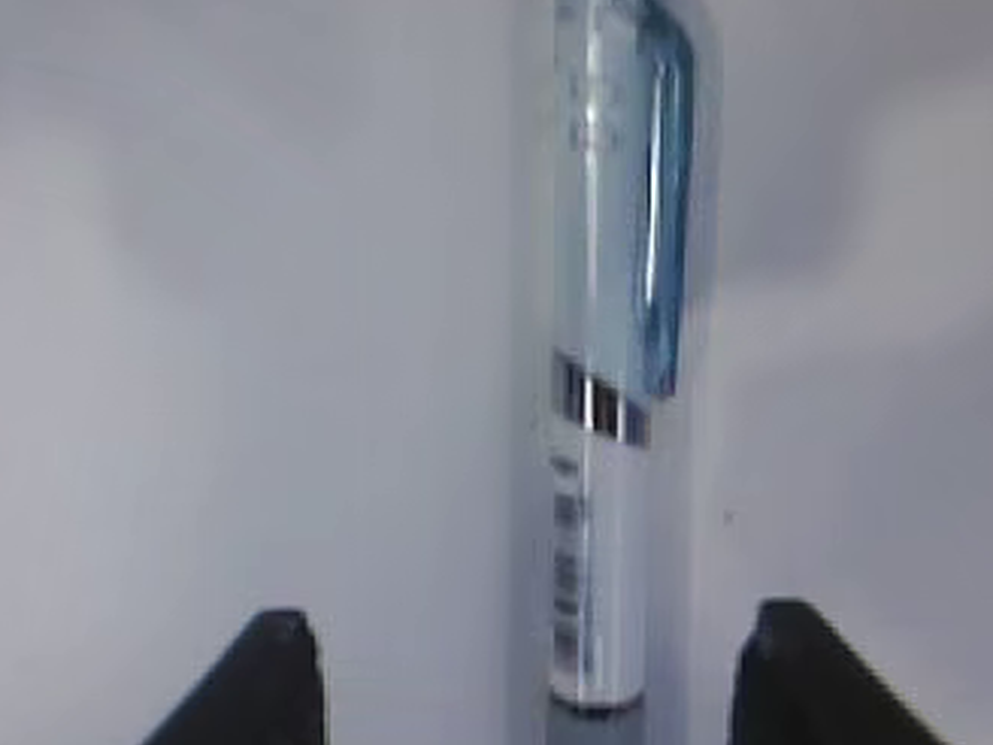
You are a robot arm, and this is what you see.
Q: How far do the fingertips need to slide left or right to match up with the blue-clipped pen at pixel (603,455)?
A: Roughly 1.1 cm to the right for the blue-clipped pen at pixel (603,455).
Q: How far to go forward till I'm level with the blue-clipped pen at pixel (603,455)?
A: Still 5.3 cm.
